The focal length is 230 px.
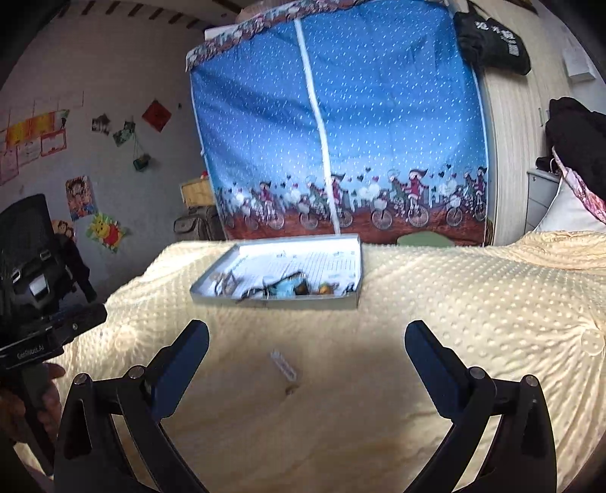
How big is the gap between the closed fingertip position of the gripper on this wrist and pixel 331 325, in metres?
0.23

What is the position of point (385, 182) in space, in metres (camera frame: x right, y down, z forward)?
(0.350, -0.319, 0.934)

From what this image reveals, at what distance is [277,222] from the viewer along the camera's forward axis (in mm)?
1259

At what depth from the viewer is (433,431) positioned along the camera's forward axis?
6.13 inches

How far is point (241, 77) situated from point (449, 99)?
103.9 centimetres

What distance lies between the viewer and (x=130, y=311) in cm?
39.0

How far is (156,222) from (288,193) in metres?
1.80

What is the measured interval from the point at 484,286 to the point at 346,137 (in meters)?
0.85

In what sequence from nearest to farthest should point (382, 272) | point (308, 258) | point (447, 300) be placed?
point (447, 300) < point (382, 272) < point (308, 258)

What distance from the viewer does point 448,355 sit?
69mm

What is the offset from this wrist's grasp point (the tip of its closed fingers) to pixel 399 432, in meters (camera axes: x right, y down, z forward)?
(0.094, 0.139, 0.040)

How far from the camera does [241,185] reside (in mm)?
1235

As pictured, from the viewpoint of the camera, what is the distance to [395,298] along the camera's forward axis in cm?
36.9

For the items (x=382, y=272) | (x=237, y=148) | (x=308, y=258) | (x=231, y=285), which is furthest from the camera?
(x=237, y=148)

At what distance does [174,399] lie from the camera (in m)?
0.06

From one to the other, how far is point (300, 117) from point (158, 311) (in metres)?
0.98

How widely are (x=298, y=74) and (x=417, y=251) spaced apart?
37.73 inches

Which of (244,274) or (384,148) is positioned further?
(384,148)

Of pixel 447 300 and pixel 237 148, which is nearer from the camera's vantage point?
pixel 447 300

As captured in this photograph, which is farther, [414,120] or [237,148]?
[237,148]

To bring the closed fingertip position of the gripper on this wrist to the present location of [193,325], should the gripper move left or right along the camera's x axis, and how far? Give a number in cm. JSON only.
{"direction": "left", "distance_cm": 5.0}

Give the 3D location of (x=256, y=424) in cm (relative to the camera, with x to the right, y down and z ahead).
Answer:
(-5.3, 18.3, 20.1)

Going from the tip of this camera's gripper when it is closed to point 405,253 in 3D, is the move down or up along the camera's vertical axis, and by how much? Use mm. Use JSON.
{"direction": "up", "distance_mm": 43}

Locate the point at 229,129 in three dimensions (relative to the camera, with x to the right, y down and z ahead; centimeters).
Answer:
(-42.1, -70.6, 112.0)

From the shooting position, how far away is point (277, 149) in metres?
1.06

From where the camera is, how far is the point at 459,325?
0.879ft

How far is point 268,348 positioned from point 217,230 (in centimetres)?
135.5
